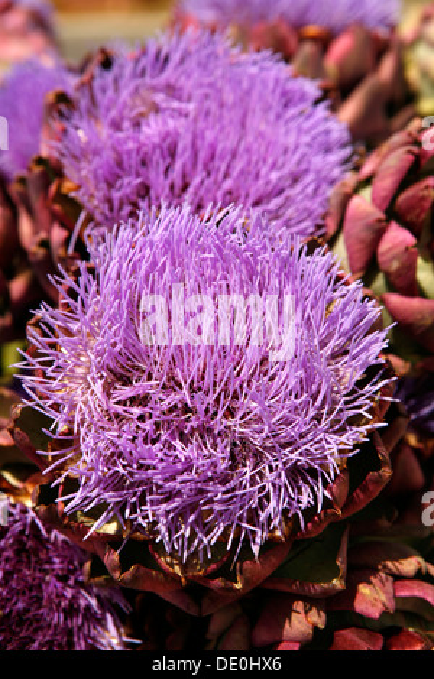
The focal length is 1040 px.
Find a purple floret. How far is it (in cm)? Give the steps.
Position in the image: (203, 383)
Edge pixels: (26, 386), (379, 377)
Size in pixels = √((379 - 26)² + (386 - 377)²) = 353 px
Actual size ≈ 10.5 cm
Distance from the camera = focal length × actual size / size in pixels = 1040 × 10.5 / 353 = 30.9 cm
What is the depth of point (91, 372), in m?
0.31
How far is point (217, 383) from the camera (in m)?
0.30
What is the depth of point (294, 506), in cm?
30.4
